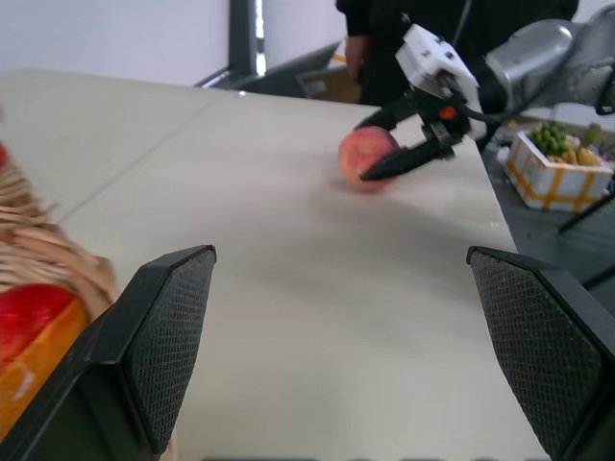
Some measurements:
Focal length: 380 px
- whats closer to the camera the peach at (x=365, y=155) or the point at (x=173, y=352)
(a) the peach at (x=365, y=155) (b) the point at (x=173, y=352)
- (b)
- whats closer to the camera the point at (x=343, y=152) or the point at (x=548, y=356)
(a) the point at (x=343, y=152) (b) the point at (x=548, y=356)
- (b)
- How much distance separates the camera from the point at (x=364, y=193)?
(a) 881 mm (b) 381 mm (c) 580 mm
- (b)
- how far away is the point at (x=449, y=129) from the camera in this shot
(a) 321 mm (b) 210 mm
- (a)
